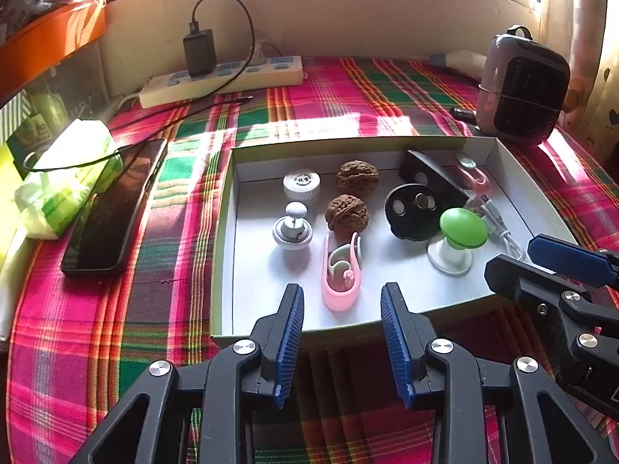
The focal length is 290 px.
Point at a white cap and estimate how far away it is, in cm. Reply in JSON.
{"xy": [301, 184], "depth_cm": 20.7}
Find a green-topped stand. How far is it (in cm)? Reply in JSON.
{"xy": [463, 225], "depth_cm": 17.0}
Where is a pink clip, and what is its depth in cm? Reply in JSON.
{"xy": [340, 275], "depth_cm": 16.5}
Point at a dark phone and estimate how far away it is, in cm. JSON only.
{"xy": [113, 208], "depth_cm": 19.6}
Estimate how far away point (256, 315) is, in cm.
15.6
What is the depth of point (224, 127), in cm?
29.6
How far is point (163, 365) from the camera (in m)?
0.063
